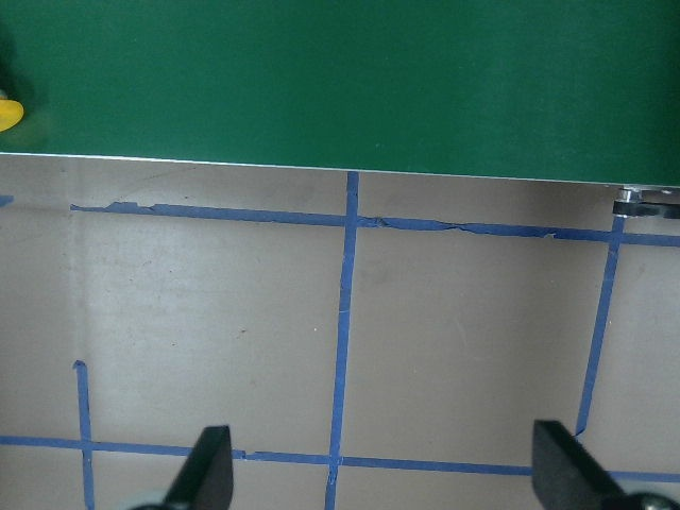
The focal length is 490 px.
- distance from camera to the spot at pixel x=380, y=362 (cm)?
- Depth: 46.8 cm.
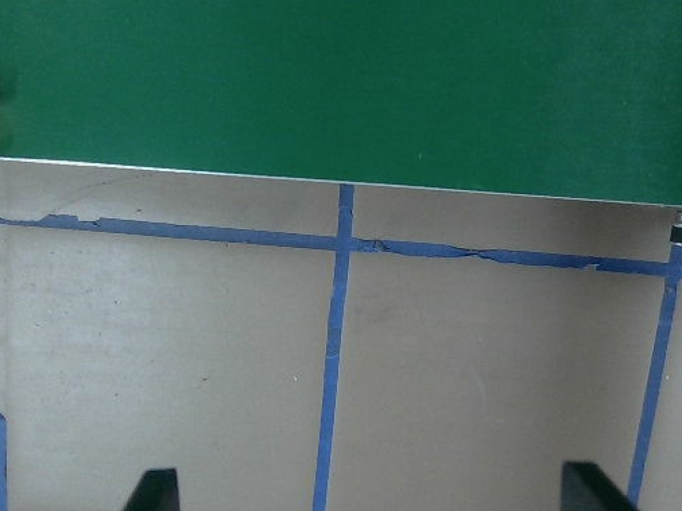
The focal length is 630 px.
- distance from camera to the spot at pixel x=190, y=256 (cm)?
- Depth: 44.5 cm.
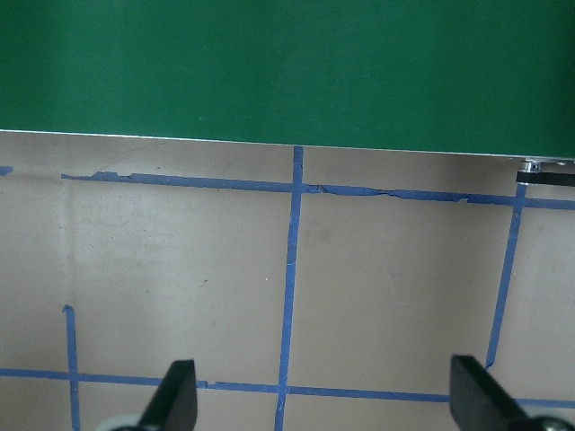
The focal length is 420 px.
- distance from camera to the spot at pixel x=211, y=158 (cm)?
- Depth: 43.6 cm.
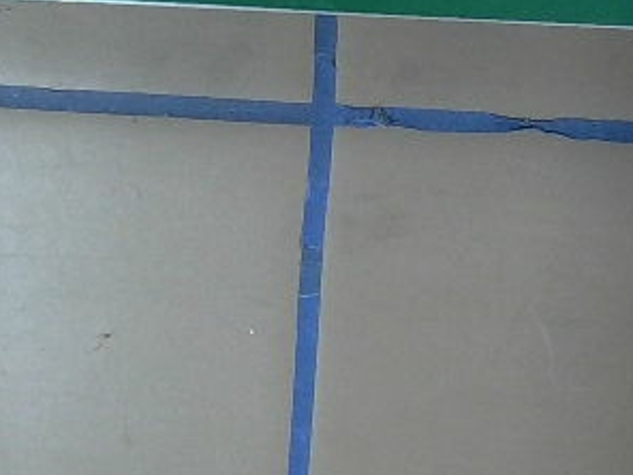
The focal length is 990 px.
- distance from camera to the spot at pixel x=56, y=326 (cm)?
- Depth: 46.4 cm.
